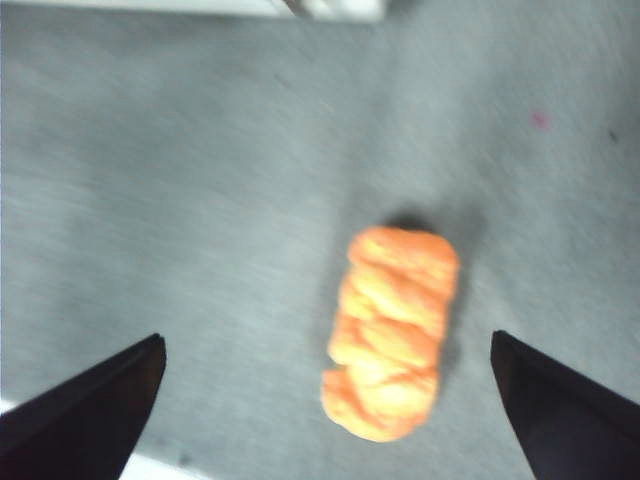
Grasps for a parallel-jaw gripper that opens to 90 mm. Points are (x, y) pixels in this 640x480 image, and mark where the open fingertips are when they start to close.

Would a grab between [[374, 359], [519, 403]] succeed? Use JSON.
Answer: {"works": false, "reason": "finger_hits_object"}

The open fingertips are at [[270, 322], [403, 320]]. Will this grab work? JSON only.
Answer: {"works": false, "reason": "finger_hits_object"}

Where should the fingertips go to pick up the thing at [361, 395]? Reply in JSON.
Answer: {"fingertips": [[327, 311], [463, 343]]}

